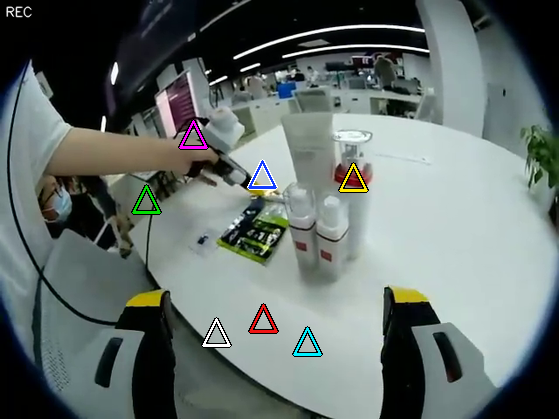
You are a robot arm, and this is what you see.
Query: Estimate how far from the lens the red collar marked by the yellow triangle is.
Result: Roughly 171 mm.
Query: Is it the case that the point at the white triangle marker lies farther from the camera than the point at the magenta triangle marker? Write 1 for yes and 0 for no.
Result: 0
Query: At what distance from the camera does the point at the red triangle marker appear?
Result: Roughly 204 mm.
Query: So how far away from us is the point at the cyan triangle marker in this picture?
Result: Roughly 168 mm.
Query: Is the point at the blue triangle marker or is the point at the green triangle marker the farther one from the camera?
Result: The point at the green triangle marker.
